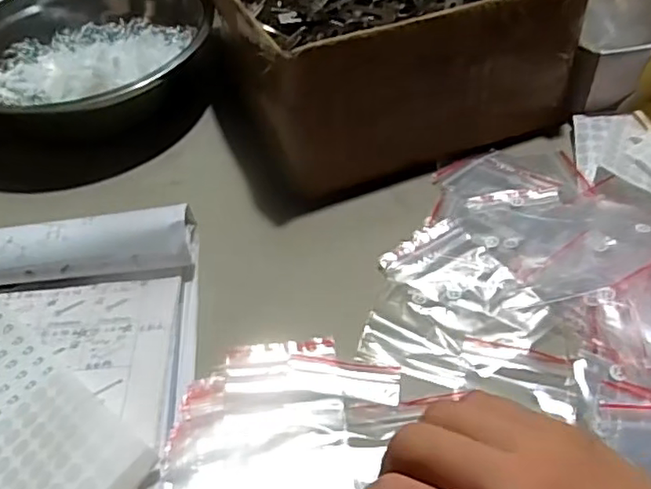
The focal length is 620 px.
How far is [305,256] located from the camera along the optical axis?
17.57 inches

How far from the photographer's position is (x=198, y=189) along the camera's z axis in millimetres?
498

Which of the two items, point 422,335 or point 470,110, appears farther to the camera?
point 470,110

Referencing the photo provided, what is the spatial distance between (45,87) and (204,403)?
355 mm

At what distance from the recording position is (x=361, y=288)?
1.384ft

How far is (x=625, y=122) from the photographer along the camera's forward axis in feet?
1.654

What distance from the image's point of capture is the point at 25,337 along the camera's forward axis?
394mm

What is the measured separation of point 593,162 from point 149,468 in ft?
1.264

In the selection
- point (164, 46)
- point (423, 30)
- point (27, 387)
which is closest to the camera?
point (27, 387)

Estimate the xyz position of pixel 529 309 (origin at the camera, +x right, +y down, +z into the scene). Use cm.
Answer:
(13.0, 4.1, 39.5)

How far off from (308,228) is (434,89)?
5.46 inches

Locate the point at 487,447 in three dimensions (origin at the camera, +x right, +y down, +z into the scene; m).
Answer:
(0.060, 0.075, 0.230)

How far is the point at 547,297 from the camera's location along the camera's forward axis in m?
0.405

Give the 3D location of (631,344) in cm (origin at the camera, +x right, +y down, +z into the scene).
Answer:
(18.3, 6.0, 37.2)

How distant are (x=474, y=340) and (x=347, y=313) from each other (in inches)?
3.24

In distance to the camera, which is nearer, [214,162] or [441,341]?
[441,341]

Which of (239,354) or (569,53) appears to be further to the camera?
(569,53)

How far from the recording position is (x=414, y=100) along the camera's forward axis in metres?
0.453

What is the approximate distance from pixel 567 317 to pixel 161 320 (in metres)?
0.259

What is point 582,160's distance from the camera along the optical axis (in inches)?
19.25

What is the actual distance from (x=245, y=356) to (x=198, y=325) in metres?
0.051

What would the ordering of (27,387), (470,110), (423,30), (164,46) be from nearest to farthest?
(27,387) → (423,30) → (470,110) → (164,46)

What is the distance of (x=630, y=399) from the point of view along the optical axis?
1.168 feet
